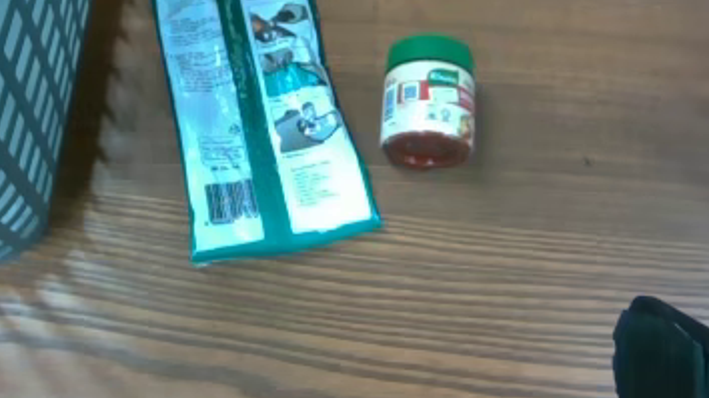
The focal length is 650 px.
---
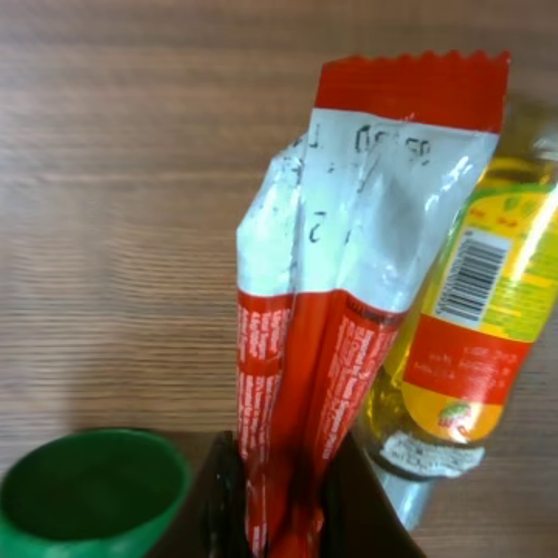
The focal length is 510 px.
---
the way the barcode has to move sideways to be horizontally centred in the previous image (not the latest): right.
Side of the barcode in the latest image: right.
